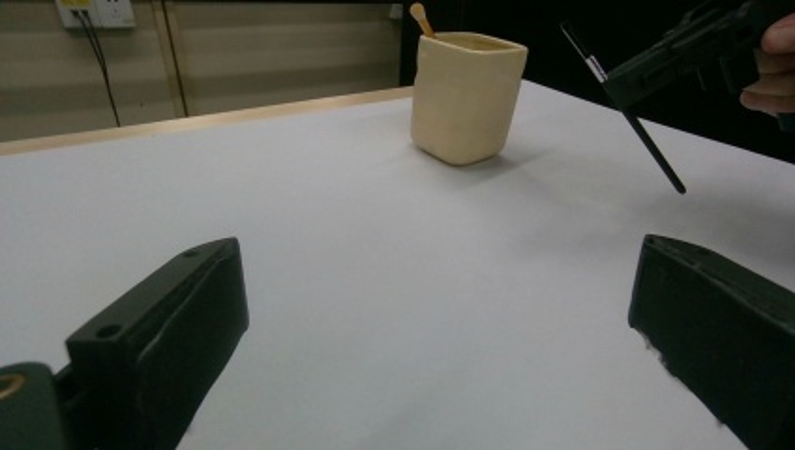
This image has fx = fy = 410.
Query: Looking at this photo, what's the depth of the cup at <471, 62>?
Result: That's 34.5 cm.
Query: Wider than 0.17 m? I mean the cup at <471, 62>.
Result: No.
